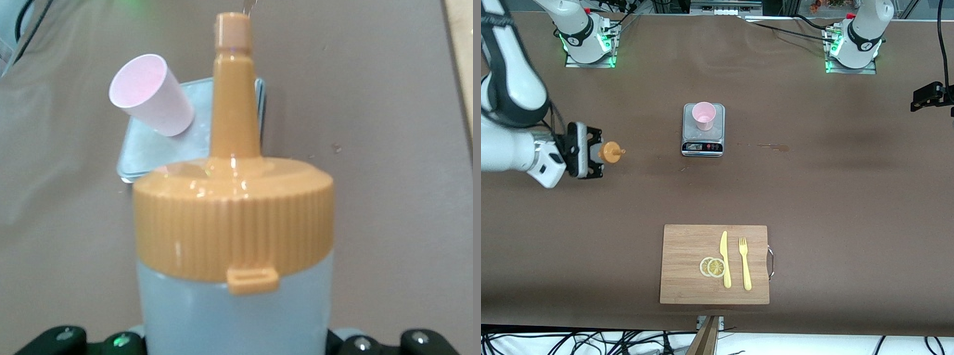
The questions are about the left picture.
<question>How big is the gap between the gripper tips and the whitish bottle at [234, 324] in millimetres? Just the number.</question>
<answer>88</answer>
